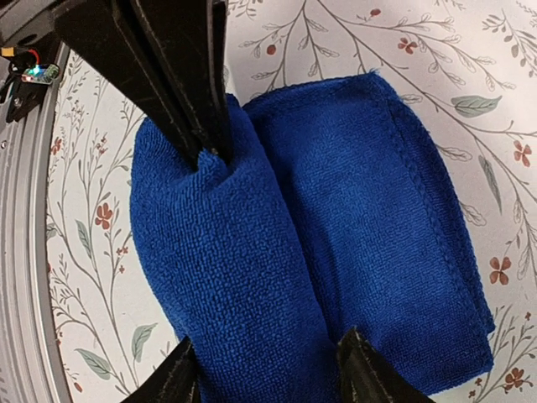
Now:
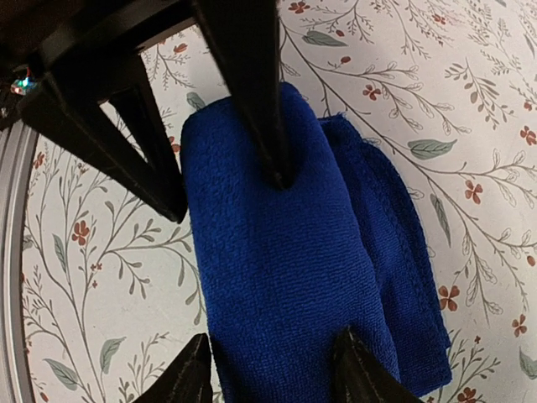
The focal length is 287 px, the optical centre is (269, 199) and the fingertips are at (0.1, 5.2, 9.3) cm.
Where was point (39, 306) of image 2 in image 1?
[67, 296]
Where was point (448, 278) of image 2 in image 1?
[499, 248]
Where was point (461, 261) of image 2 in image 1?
[513, 230]
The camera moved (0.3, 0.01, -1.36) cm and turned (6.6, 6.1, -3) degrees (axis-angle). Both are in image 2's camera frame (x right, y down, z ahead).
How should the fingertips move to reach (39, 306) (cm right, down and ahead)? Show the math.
In image 1: (67, 296)
Lens distortion: too large to triangulate
Depth by eye: about 14.0 cm
Right of the camera: about -15.5 cm
Down from the camera: about 7.2 cm
Offset = (right, down, depth) - fingertips = (-15.5, 7.2, 14.0) - (0.1, 5.2, 9.3) = (-15.6, 2.0, 4.7) cm
Is that point where the fingertips would close? no
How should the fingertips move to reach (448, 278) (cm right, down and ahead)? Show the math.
In image 1: (499, 248)
Lens distortion: noticeable, but triangulation still works here
Corrected for the turn = (499, 248) rotated by (-6.6, -6.1, 3) degrees = (455, 289)
Shift in y = 289 - 278 = 11 px
Pixels from centre = 289 - 199 = 90 px
Depth = (focal length * move down - pixels from centre * move ahead) / shift = (287 * 0.01 - 90 * (-1.36)) / 11 = (2.87 - (-122.4)) / 11 = 125.27 / 11 = 11.4 cm
Right of the camera: about 8.5 cm
Down from the camera: about 3.7 cm
Offset = (right, down, depth) - fingertips = (8.5, 3.7, 11.4) - (0.1, 5.2, 9.3) = (8.4, -1.5, 2.1) cm
Is that point where the fingertips would close? no
